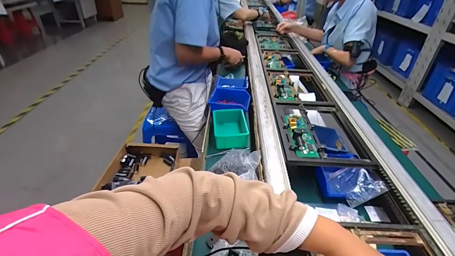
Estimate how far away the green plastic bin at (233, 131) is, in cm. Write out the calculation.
Edge pixels: (230, 109), (230, 149)
True span ≈ 11.8 cm
Span in pixels = 149 - 109 = 40 px
Focal length ≈ 250 px
Depth = focal length · true span / span in pixels = 250 · 11.8 / 40 = 73.8 cm
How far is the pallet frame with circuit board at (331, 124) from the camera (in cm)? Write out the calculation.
Edge pixels: (285, 158), (377, 163)
True span ≈ 26.3 cm
Span in pixels = √((377 - 285)² + (163 - 158)²) = 92 px
Depth = focal length · true span / span in pixels = 250 · 26.3 / 92 = 71.5 cm
